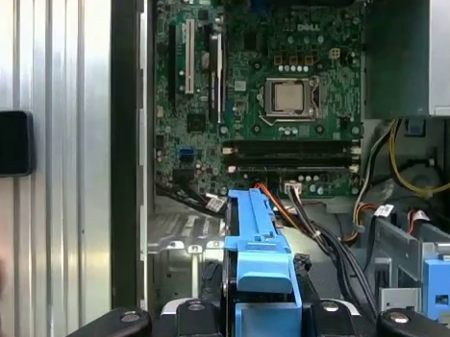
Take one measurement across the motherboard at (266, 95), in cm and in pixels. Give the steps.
Physical size ≈ 24.5 cm
Edges: (155, 91), (361, 99)
Size in pixels = √((361 - 155)² + (99 - 91)²) = 206 px
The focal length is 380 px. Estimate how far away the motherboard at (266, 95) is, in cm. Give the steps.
Depth = focal length × physical size / size in pixels = 380 × 24.5 / 206 = 45.2 cm
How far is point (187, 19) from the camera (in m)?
0.440
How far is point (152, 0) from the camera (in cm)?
44.3
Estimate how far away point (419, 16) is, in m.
0.329
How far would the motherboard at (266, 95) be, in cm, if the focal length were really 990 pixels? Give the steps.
Depth = focal length × physical size / size in pixels = 990 × 24.5 / 206 = 117.7 cm
